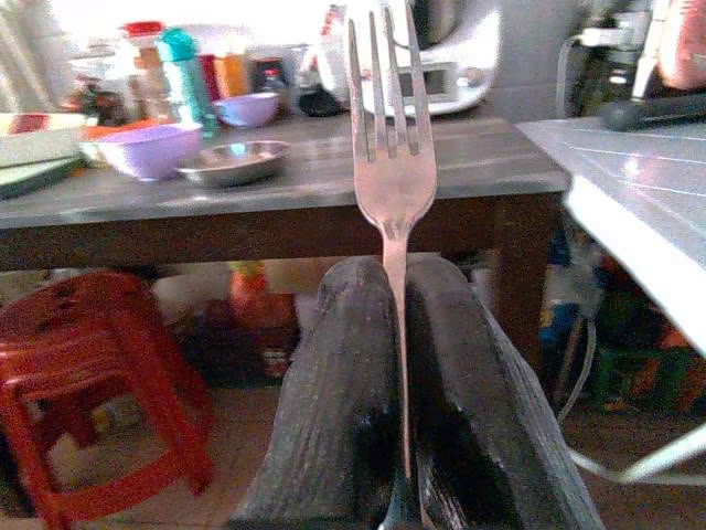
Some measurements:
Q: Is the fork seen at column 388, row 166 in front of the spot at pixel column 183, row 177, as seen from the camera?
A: Yes
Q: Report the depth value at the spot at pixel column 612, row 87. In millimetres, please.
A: Approx. 804 millimetres
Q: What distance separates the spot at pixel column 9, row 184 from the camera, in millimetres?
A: Approx. 650 millimetres
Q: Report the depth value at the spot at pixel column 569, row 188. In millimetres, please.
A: Approx. 483 millimetres
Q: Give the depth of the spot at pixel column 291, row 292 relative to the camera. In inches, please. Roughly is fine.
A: Approx. 45 inches
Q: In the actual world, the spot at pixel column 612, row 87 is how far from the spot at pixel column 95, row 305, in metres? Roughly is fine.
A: Approx. 1.07 metres
